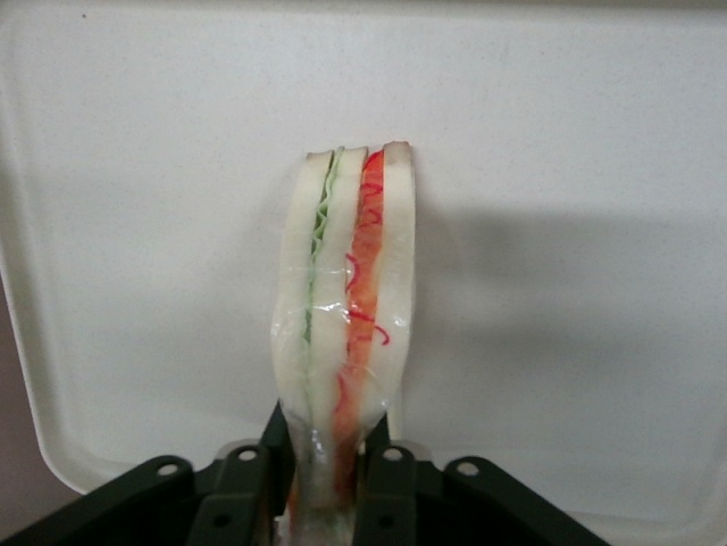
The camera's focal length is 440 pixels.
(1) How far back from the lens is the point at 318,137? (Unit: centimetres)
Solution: 19.5 cm
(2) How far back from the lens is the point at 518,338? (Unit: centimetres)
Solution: 21.4 cm
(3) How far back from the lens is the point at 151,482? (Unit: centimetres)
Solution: 10.4 cm
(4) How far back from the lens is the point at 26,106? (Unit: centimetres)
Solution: 20.2 cm
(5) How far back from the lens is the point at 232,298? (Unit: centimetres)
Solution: 22.2 cm
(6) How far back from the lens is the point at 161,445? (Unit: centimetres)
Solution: 25.5 cm
